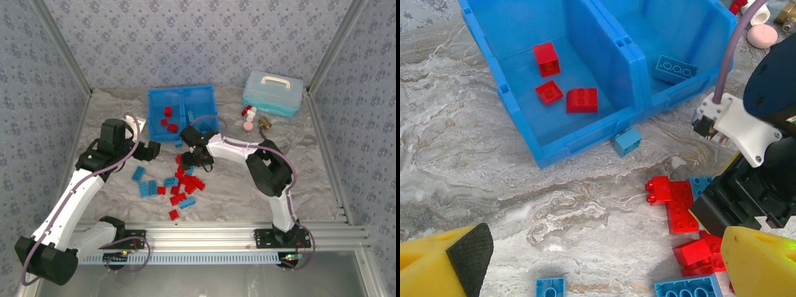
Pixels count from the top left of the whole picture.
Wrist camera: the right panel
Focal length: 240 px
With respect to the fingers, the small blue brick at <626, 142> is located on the right.
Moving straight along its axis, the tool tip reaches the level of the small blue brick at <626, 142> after 0.23 m.
